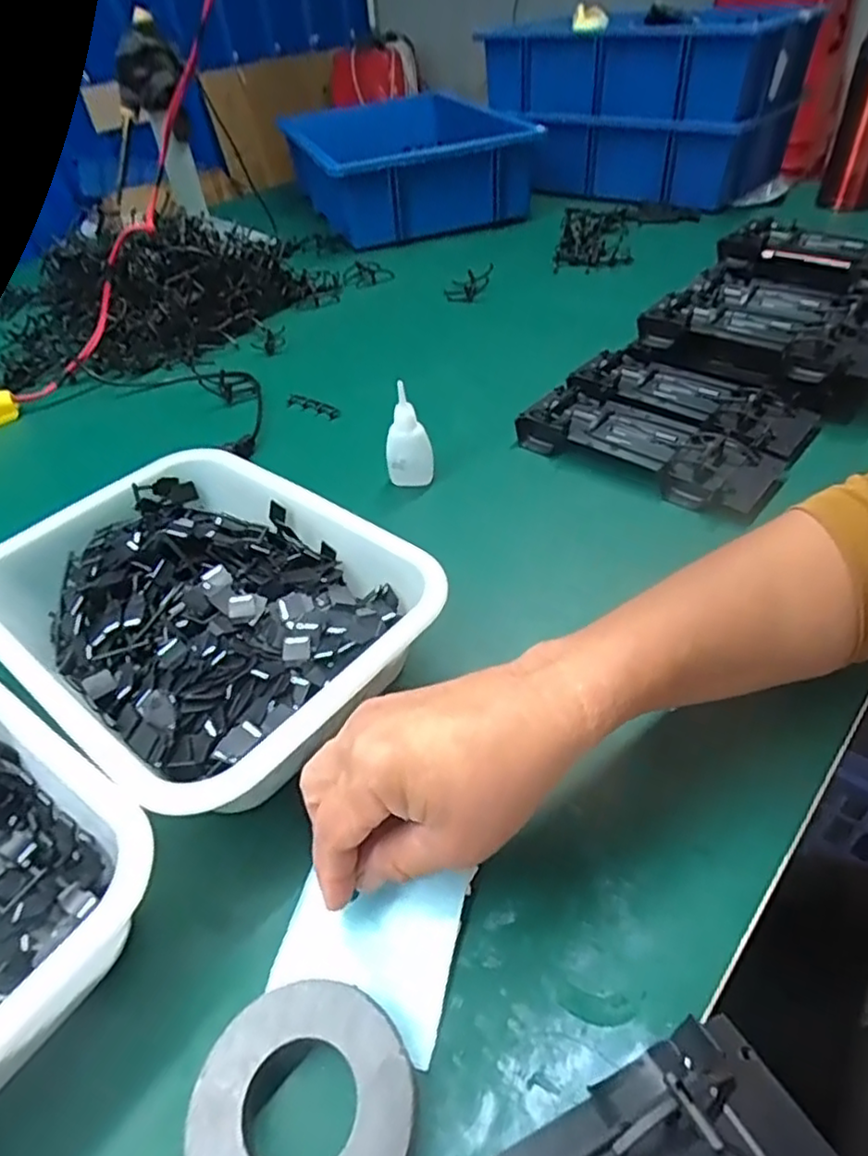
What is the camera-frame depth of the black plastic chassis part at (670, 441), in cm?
55.0
